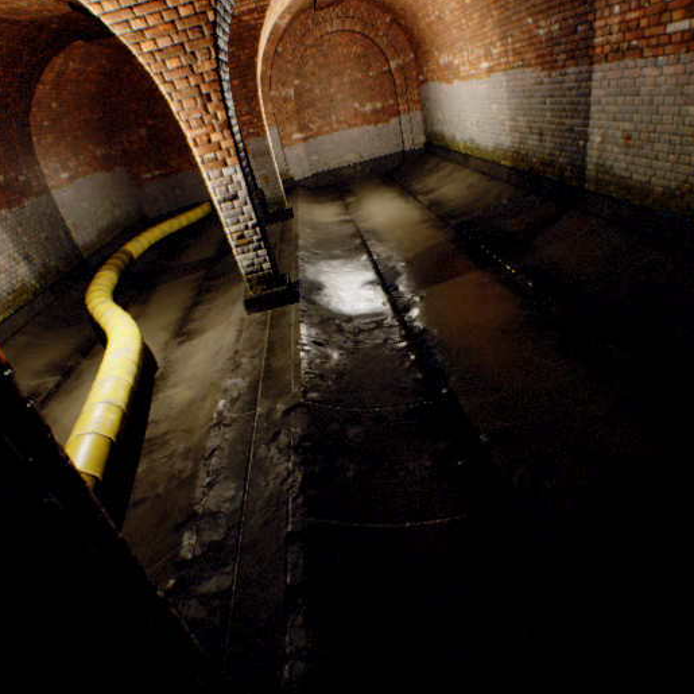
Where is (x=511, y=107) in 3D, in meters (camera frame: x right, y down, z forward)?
(2.99, -4.37, 7.93)

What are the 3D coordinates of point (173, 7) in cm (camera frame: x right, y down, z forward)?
(-161, -313, 396)

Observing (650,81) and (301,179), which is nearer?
(650,81)

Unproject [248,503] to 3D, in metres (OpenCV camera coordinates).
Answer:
(-0.68, 1.08, 2.96)

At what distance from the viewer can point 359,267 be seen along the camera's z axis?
289 inches

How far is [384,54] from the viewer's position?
42.4 feet

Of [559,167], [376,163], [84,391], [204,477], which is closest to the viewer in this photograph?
[204,477]

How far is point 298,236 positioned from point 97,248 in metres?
5.86

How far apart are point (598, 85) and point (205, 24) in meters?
4.78

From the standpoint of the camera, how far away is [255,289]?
5.71m

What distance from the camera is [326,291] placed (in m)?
6.38

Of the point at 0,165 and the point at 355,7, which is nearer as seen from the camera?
the point at 0,165

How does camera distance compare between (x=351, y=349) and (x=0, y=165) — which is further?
(x=0, y=165)

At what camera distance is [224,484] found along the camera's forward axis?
3167 mm

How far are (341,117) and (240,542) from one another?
14063 mm

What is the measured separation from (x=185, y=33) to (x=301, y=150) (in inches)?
407

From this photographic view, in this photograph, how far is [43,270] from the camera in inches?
341

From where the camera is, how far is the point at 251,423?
3.72m

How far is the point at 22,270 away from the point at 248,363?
634 centimetres

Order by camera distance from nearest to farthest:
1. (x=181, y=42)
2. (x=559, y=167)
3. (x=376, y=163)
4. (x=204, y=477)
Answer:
(x=204, y=477) < (x=181, y=42) < (x=559, y=167) < (x=376, y=163)

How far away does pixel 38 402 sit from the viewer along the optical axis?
18.8 feet

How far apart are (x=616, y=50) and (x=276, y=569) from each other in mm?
6464

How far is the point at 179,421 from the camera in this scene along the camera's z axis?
449 cm
